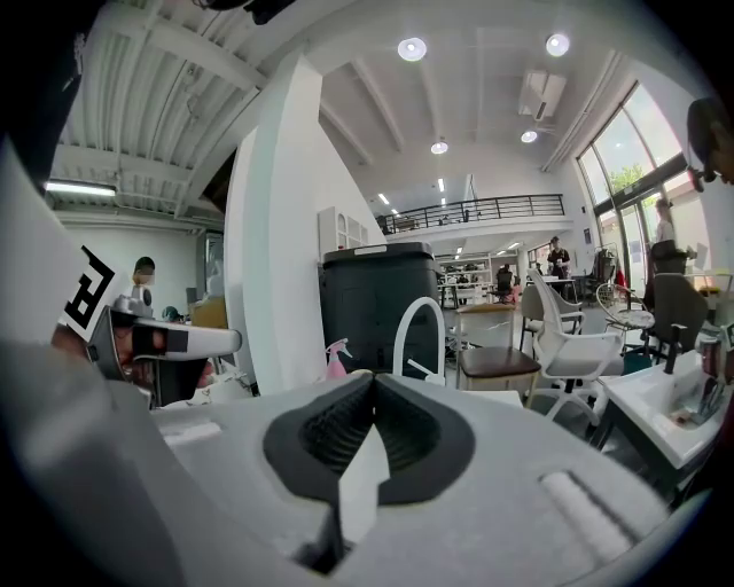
Input: distance from camera to the surface at <476, 193>?
Output: Estimated at 4.85 m.
Input: Which of these two is further from the camera: the surface at <397, 169>, the surface at <221, 394>?
Output: The surface at <397, 169> is further away.
Input: Estimate the camera's range to the surface at <404, 253>.
Output: It's about 0.69 m away.
Input: What depth does the camera see the surface at <330, 180> at?
Output: It's 2.36 m away.
Input: how much farther is the surface at <346, 209> compared to the surface at <239, 236>
Output: My estimate is 1.46 m.
